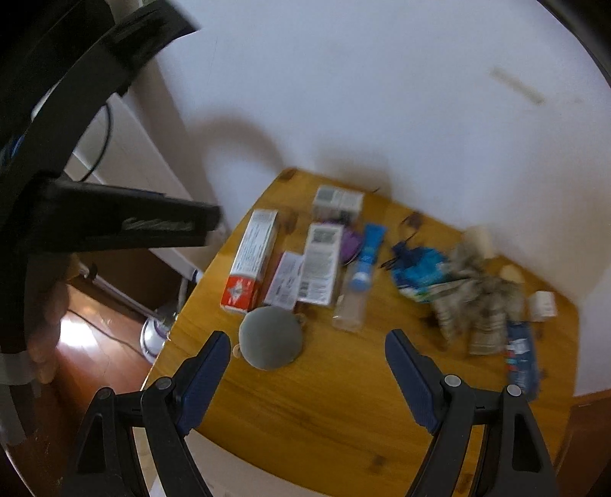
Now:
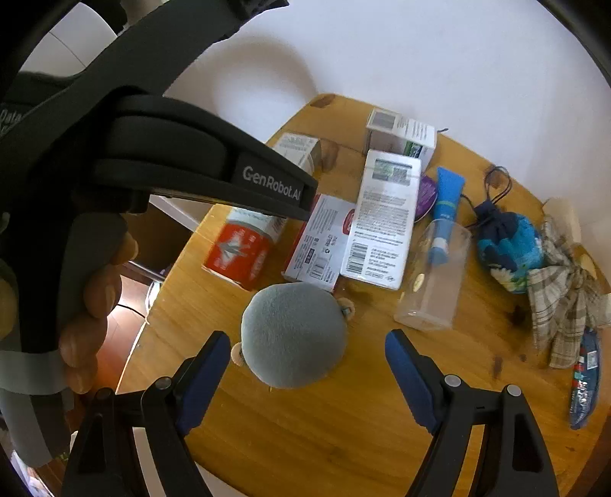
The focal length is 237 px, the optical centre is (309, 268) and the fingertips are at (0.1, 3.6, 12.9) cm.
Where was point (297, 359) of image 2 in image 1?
[272, 349]
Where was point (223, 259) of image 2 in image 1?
[233, 298]
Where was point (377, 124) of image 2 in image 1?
[321, 198]
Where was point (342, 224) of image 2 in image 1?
[297, 270]
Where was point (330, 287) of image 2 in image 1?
[291, 307]
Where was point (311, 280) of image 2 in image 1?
[279, 304]
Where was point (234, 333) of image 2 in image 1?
[233, 336]
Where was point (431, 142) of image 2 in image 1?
[358, 207]
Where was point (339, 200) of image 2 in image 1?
[296, 253]
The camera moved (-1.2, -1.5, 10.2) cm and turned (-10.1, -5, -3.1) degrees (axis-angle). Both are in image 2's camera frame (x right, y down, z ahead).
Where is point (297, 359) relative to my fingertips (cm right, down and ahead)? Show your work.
Same point in image 1: (272, 349)
Lens distortion: small
Without the rotation = (272, 349) rotated by (10.1, 5, 3.1) degrees = (291, 303)
Parallax in y = 303 - 359 = -56 px
Pixels from centre = 303 - 268 = 35 px
Depth = (focal length × move down - pixels from centre × move ahead) / parallax = (237 × (-1.5) - 35 × 10.2) / (-56) = (-355.5 - 357) / (-56) = -712.5 / (-56) = 12.7 cm
Right of the camera ≈ -0.7 cm
Down from the camera ≈ 5.2 cm
From the fingertips = (right, down, depth) - fingertips = (-0.7, 5.2, 12.7) - (0.1, 3.6, 12.9) = (-0.8, 1.6, -0.2) cm
Is that point where the fingertips would close? maybe
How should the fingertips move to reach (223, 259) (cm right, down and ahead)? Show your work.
Same point in image 1: (233, 298)
Lens distortion: too large to triangulate
Depth by eye ≈ 14.8 cm
Right of the camera ≈ -5.6 cm
Down from the camera ≈ -0.6 cm
From the fingertips = (right, down, depth) - fingertips = (-5.6, -0.6, 14.8) - (0.1, 3.6, 12.9) = (-5.7, -4.2, 1.9) cm
Is that point where the fingertips would close? no
